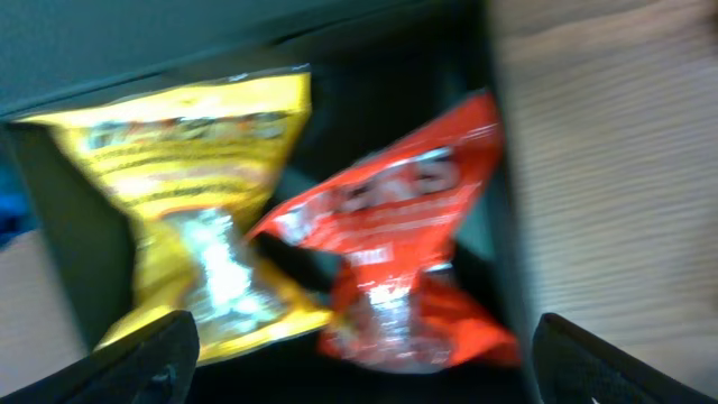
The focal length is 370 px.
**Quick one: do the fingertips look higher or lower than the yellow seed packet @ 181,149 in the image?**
lower

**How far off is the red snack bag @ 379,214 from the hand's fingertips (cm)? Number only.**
5.9

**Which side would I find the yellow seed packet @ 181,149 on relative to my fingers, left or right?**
left

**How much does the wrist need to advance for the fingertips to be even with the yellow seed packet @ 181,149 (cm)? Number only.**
8.5

